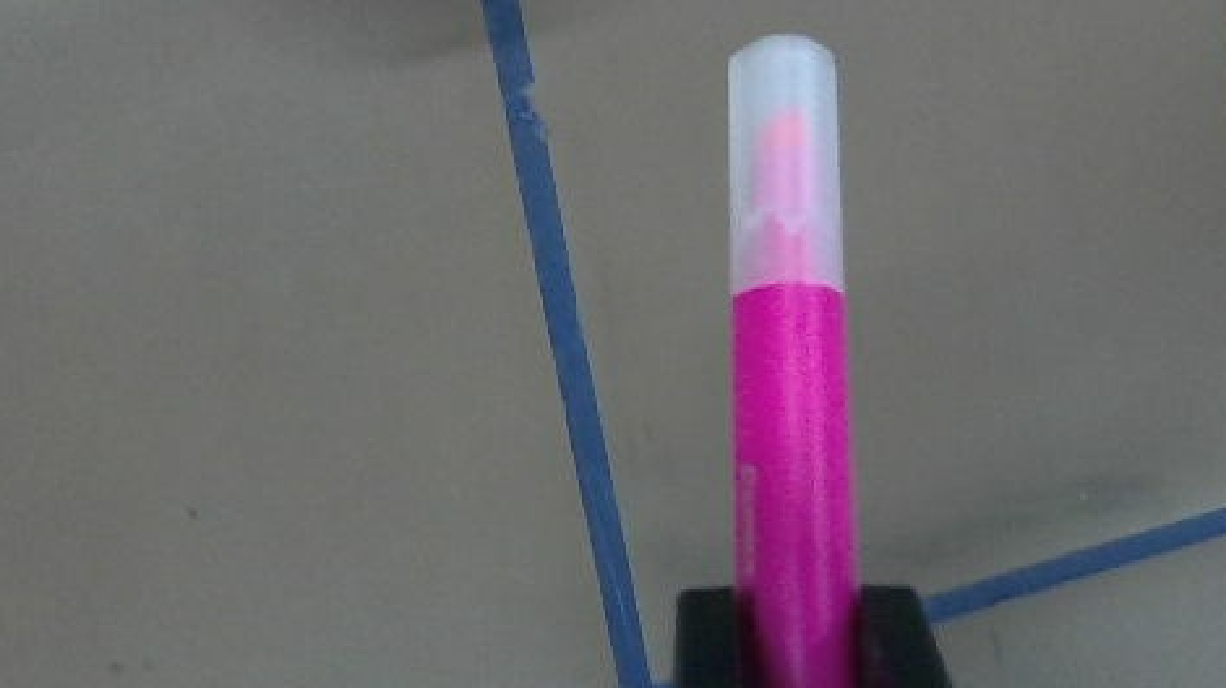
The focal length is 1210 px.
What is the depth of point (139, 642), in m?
0.333
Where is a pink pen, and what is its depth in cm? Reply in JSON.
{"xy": [796, 535], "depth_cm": 15.1}
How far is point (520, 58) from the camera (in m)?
0.339
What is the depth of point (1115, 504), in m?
0.410
